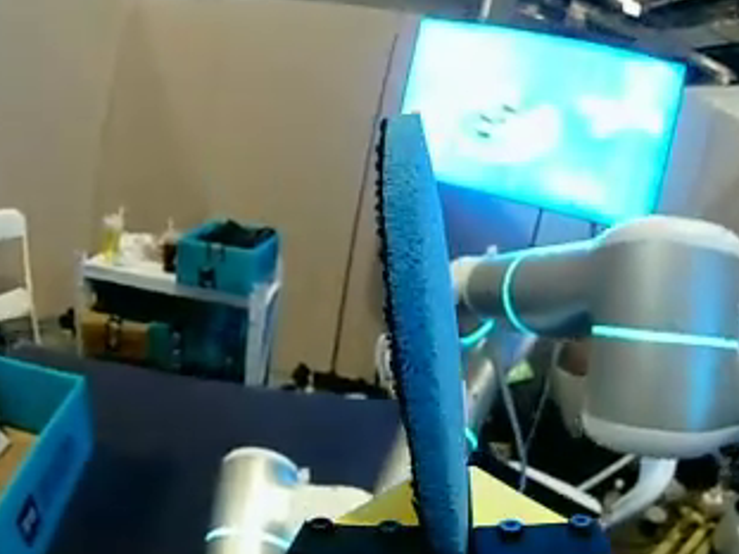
Which one is less deep in the scene, the surface at (516,179) or the surface at (158,150)? Use a full sentence.
Measured from the camera, the closer of the surface at (516,179) and the surface at (158,150) is the surface at (516,179).
Which one is less deep in the scene, the surface at (379,32) or the surface at (100,217)? Use a full sentence.
Measured from the camera, the closer of the surface at (379,32) and the surface at (100,217) is the surface at (379,32).
Give me the depth of the surface at (376,260). Measure in cm. Use a full sentence.
The surface at (376,260) lies at roughly 238 centimeters from the camera.
depth from camera for the surface at (127,67)
Measure in cm. Use a full sentence.
As far as I can tell, the surface at (127,67) is 232 centimeters from the camera.
For this image, determine the depth of the surface at (108,158). Measure in cm. Use a full sentence.
The range from the camera to the surface at (108,158) is 246 centimeters.
how far between the surface at (108,158) and the surface at (158,150)
Measure in cm. Use a full sentence.
The distance of the surface at (108,158) from the surface at (158,150) is about 34 centimeters.
